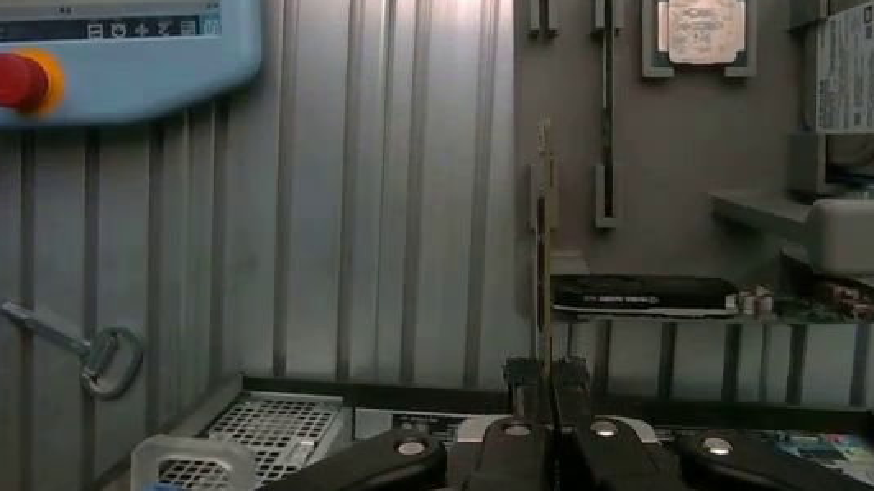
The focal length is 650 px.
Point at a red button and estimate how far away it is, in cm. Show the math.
Pixel: (15, 79)
Edges: (17, 55), (17, 109)
Size in the image = 109 - 55 = 54 px
Actual size ≈ 2.8 cm
Distance = focal length × actual size / size in the image = 650 × 2.8 / 54 = 33.7 cm
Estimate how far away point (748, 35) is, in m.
0.37
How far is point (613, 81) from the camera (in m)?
0.38
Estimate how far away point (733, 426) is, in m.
0.38
